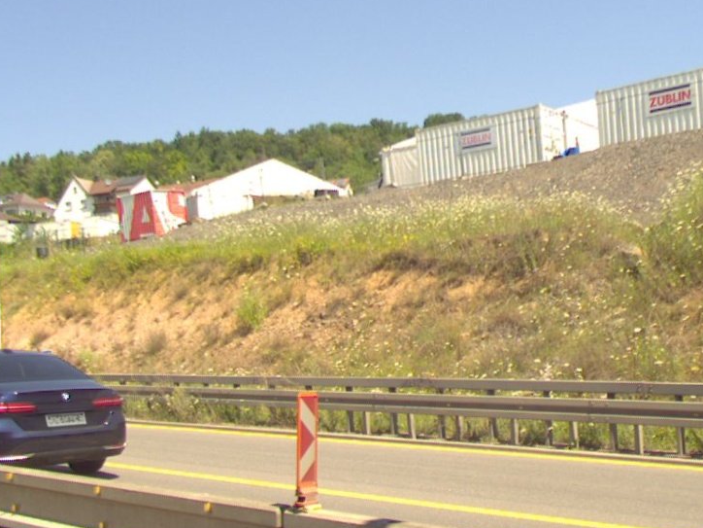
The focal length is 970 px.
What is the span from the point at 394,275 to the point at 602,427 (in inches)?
446

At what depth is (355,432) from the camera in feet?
53.9

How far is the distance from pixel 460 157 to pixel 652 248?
23172 mm

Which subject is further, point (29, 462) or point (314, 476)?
point (314, 476)

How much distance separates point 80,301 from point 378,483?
28.5m

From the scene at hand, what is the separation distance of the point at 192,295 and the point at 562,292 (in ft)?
52.9

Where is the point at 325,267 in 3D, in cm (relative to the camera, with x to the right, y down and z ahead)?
(-69, 12, 2710)

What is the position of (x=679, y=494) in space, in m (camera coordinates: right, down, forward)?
(3.14, 2.13, 8.94)

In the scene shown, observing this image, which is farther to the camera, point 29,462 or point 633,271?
point 633,271

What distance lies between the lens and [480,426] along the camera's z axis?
15.1 meters

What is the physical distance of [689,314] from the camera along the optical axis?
17.3 meters

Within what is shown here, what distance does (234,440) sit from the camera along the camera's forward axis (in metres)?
15.8

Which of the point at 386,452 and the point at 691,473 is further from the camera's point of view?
the point at 386,452

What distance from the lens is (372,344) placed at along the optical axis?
2236 cm

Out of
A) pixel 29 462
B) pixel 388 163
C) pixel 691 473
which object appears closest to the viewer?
pixel 29 462

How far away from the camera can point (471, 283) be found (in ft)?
73.4

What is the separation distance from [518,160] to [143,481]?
1234 inches

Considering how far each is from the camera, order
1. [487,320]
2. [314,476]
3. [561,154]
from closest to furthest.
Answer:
[314,476], [487,320], [561,154]

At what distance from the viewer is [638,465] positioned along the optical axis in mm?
11241

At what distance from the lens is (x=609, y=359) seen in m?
16.5

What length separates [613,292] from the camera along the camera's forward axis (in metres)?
20.0

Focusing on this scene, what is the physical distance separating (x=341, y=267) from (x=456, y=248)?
165 inches

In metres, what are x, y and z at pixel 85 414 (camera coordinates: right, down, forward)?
(-2.75, 1.53, 10.21)
